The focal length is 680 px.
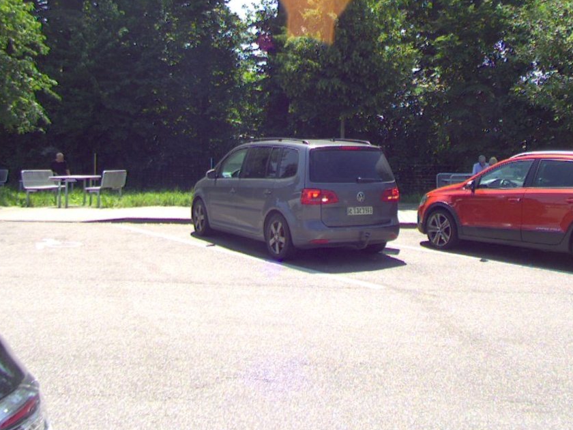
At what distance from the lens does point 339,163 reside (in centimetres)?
961

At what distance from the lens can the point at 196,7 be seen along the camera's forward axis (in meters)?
25.8

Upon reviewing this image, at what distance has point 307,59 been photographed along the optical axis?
59.1 feet

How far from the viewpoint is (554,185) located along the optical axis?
8976 millimetres

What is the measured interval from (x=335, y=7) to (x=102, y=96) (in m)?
10.7

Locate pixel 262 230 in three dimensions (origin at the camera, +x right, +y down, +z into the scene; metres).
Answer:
(-0.34, 0.20, 9.62)

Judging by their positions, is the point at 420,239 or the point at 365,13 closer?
the point at 420,239

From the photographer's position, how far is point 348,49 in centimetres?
1772

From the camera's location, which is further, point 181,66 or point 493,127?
point 181,66

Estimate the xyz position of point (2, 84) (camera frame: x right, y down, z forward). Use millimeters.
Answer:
(-7529, -3290, 17438)

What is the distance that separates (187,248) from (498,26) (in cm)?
2076

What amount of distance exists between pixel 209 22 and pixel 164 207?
12601 mm

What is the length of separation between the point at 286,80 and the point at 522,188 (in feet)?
34.1

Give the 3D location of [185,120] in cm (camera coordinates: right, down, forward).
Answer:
(-427, -382, 2809)

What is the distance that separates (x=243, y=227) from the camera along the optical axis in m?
10.2

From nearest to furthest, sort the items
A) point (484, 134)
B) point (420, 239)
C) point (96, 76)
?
point (420, 239)
point (484, 134)
point (96, 76)

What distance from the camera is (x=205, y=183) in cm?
1131

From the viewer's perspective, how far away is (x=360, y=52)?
59.0 feet

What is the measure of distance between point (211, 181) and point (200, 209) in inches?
27.4

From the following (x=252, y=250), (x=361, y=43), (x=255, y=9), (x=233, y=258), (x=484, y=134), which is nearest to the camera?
(x=233, y=258)

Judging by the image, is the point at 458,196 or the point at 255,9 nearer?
the point at 458,196

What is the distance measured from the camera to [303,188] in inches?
348

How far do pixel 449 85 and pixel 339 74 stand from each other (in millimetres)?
9422
